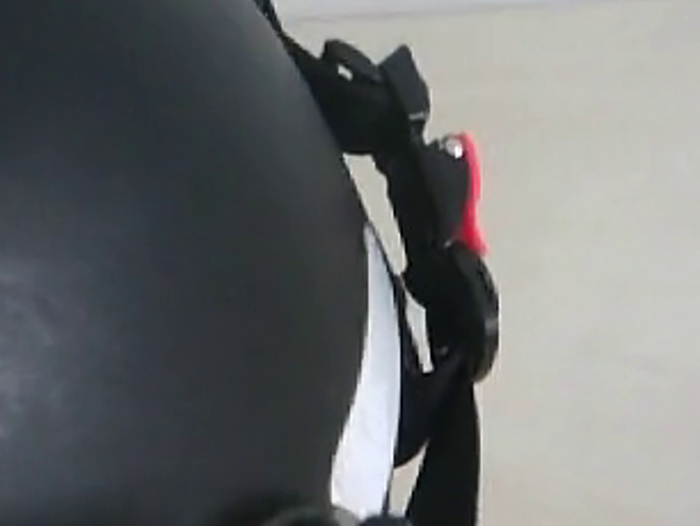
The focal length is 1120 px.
At what distance from the camera does the surface at (611, 300) appear (cm)?

53.4 cm

Can you tell how far the surface at (435, 3) is from the camera (cm)?

70.8 cm

Can you tell how far the surface at (529, 188) is from the camera (cm)?

59.5 cm

Could you estimate how far the surface at (623, 1) is from the camera (cm)?

65.2 cm

